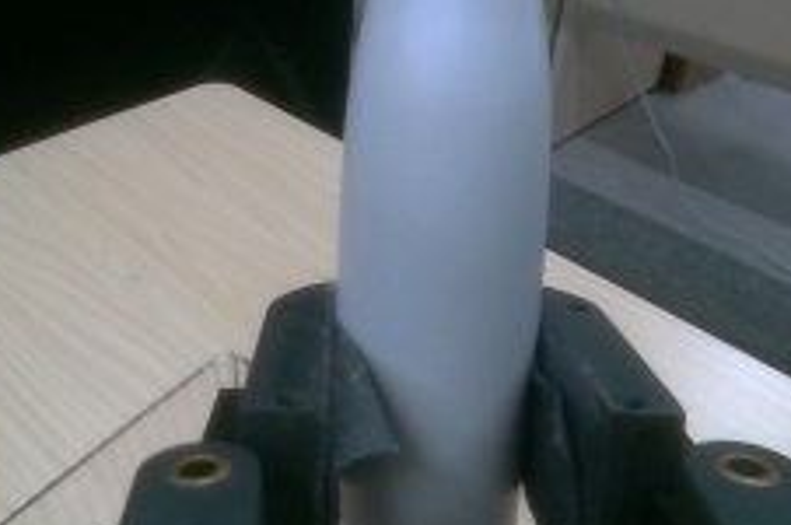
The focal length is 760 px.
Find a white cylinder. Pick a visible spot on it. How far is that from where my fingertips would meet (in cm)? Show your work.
Where the fingertips would meet: at (415, 338), depth ≈ 11.2 cm
White cylinder: at (446, 106), depth ≈ 7.8 cm
Ahead = object depth - fingertip depth = 7.8 - 11.2 = -3.4 cm
Right of the fingertips ≈ 0.1 cm
Down from the fingertips ≈ -2.6 cm
Distance = sqrt(ahead^2 + right^2 + down^2) = sqrt((-3.4)^2 + 0.1^2 + (-2.6)^2) = 4.3 cm
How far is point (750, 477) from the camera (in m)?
0.067
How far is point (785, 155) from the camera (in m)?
1.840
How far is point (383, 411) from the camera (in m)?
0.088
